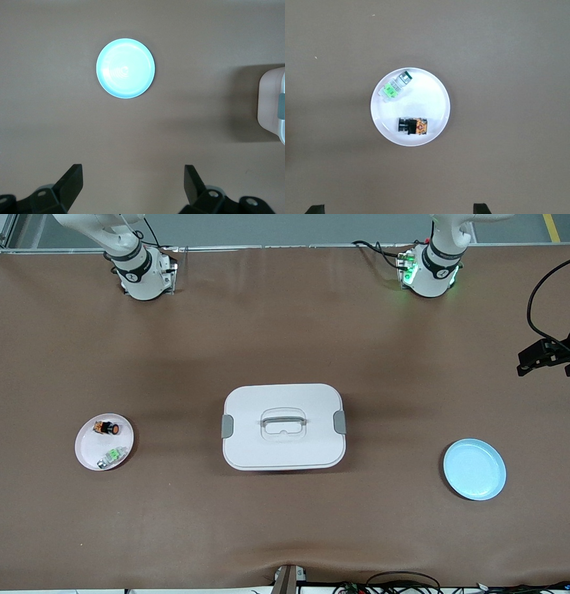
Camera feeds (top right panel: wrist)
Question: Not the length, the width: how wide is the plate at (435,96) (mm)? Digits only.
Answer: 189

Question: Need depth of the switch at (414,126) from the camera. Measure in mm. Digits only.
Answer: 589

